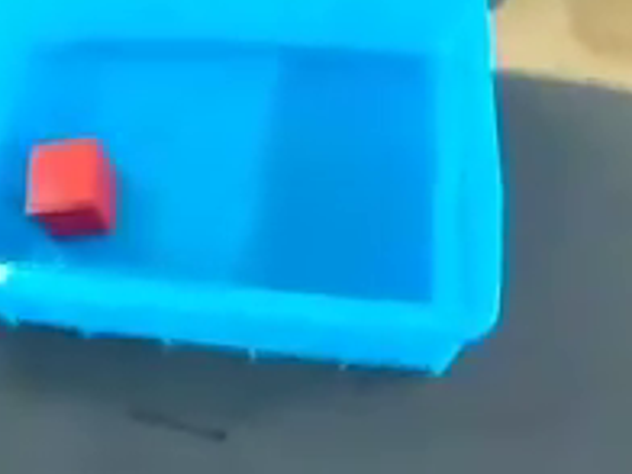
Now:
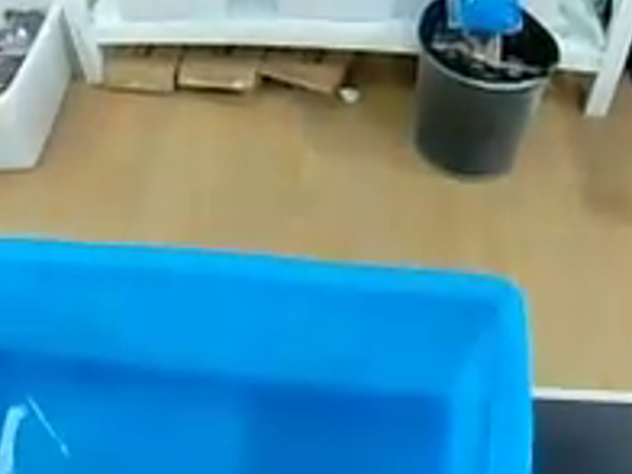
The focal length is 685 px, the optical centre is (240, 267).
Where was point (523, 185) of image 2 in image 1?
[518, 18]
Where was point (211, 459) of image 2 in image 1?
[251, 101]
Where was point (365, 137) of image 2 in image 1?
out of view
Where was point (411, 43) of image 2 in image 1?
out of view
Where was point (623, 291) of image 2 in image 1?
hidden
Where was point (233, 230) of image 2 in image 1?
hidden
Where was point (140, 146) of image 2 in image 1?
out of view
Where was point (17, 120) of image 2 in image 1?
out of view
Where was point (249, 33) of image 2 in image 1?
out of view
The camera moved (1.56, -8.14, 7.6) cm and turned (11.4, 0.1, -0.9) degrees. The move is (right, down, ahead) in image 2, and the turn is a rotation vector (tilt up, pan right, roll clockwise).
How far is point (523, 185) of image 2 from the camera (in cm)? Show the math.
Match in image 1: (518, 18)
Lens distortion: too large to triangulate
Estimated depth: about 119.7 cm
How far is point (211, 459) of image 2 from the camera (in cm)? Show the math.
Match in image 1: (251, 101)
Lens distortion: too large to triangulate
Estimated depth: about 23.6 cm
